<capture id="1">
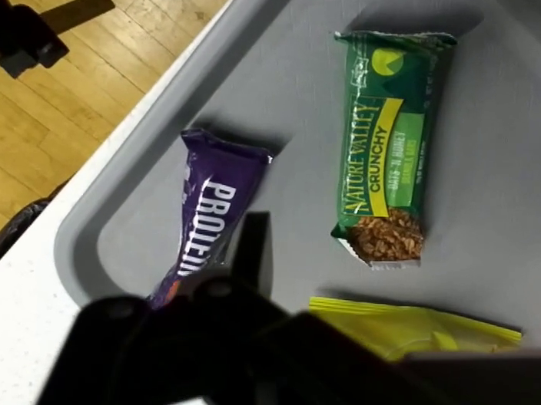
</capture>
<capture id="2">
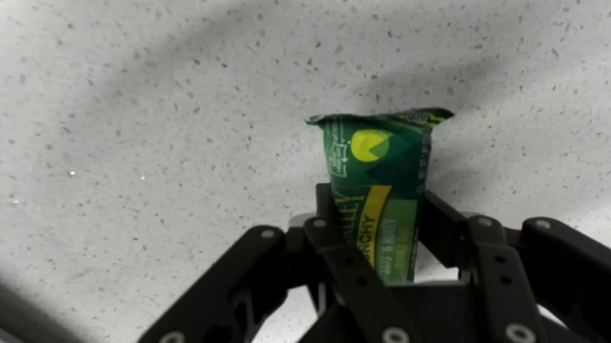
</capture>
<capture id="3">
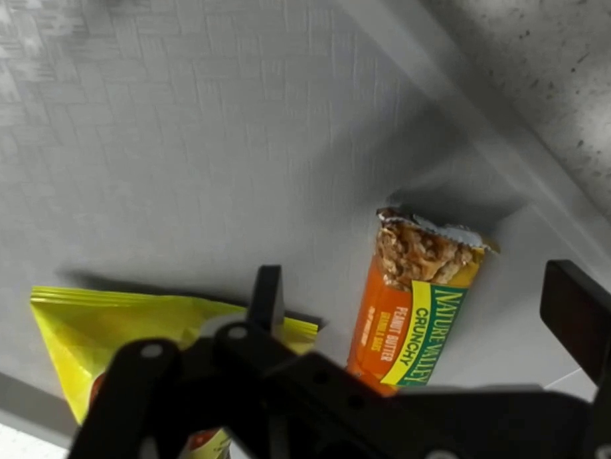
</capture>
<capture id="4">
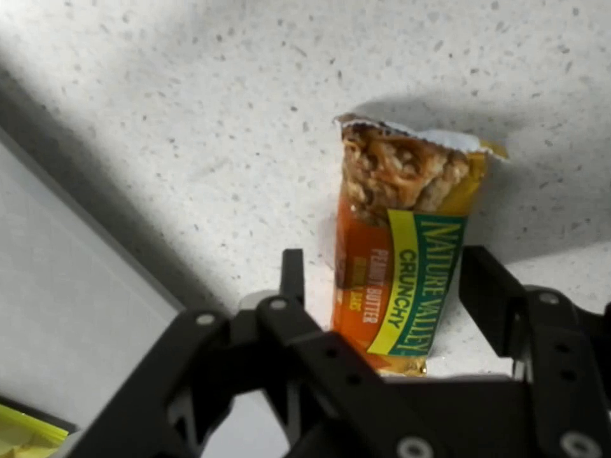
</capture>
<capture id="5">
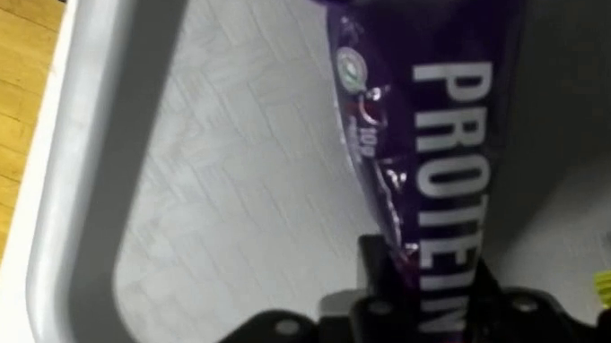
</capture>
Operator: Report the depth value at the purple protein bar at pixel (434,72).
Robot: Approximately 11.8 cm
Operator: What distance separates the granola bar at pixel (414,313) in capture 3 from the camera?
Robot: Approximately 21.4 cm
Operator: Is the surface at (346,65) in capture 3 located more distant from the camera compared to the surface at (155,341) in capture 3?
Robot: Yes
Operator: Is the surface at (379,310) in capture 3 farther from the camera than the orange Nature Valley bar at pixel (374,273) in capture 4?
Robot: Yes
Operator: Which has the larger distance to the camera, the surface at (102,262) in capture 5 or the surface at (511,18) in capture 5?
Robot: The surface at (102,262) in capture 5
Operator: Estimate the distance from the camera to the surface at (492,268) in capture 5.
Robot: Approximately 18.4 cm
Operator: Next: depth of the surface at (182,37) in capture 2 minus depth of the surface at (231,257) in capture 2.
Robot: Approximately 4.0 cm
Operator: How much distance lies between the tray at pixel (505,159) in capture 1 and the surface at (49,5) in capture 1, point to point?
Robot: Approximately 114.7 cm
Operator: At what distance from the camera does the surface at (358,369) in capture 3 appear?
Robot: Approximately 24.2 cm
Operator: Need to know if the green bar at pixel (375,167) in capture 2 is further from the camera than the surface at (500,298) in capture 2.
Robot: Yes
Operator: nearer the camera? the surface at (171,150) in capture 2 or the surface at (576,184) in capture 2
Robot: The surface at (171,150) in capture 2
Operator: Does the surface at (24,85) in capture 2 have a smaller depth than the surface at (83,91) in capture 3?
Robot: Yes
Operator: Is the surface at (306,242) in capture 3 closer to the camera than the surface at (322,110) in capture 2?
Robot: No
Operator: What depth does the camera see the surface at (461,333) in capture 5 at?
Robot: Approximately 14.1 cm
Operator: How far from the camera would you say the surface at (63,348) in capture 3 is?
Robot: Approximately 20.9 cm
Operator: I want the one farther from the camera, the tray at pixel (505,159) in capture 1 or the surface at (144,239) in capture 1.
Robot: The surface at (144,239) in capture 1
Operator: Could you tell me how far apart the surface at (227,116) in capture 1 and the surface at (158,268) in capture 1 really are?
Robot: Approximately 11.7 cm
